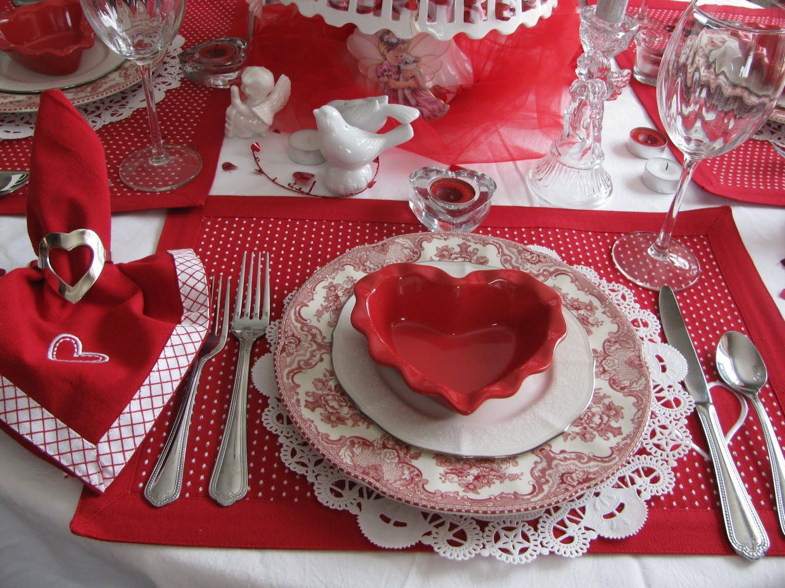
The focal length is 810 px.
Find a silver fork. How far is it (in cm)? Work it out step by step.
Location: (235, 419)
Opposite edges: (226, 505), (254, 252)
Apparent size = √((254 − 226)² + (505 − 252)²) = 255 px
Actual size ≈ 17.5 cm
Distance = focal length × actual size ÷ apparent size = 810 × 17.5 ÷ 255 = 55.6 cm
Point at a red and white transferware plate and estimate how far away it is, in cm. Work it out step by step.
Location: (444, 471)
Opposite edges: (274, 358), (645, 424)
Apparent size = √((645 − 274)² + (424 − 358)²) = 377 px
Actual size ≈ 25.2 cm
Distance = focal length × actual size ÷ apparent size = 810 × 25.2 ÷ 377 = 54.1 cm
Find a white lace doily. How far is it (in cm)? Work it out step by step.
Location: (528, 527)
Opposite edges: (317, 496), (691, 446)
Apparent size = √((691 − 317)² + (496 − 446)²) = 377 px
Actual size ≈ 24.5 cm
Distance = focal length × actual size ÷ apparent size = 810 × 24.5 ÷ 377 = 52.6 cm
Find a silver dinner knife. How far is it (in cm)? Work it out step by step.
Location: (720, 458)
Opposite edges: (664, 286), (756, 559)
Apparent size = √((756 − 664)² + (559 − 286)²) = 288 px
Actual size ≈ 19.7 cm
Distance = focal length × actual size ÷ apparent size = 810 × 19.7 ÷ 288 = 55.4 cm
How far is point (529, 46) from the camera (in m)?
0.897
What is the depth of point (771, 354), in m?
0.649
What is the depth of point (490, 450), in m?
0.521
